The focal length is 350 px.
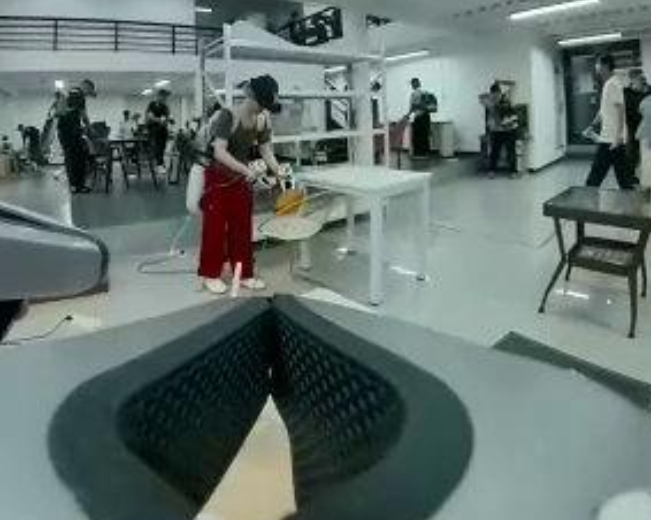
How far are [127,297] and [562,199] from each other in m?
2.885

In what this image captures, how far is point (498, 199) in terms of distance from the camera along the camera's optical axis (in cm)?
432.6

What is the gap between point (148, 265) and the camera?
2.851 m

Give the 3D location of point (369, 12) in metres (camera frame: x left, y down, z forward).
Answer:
(-0.674, -3.110, 3.750)

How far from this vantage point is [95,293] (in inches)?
92.99

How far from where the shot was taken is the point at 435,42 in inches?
195.16

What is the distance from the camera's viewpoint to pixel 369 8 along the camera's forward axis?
12.206ft

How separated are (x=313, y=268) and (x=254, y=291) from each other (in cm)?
54.1

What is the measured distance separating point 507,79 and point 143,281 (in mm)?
5700

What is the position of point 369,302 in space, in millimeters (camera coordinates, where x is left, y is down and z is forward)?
(-278, 275, 2344)

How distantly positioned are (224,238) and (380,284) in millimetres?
1084

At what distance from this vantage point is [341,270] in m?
2.800

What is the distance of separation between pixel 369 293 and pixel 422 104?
354.9cm

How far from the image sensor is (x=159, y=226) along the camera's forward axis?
3174mm

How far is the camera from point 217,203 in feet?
7.343

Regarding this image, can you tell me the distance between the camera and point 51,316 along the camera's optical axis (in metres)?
2.017

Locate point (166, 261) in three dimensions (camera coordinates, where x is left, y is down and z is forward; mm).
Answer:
(1370, 67, 2942)
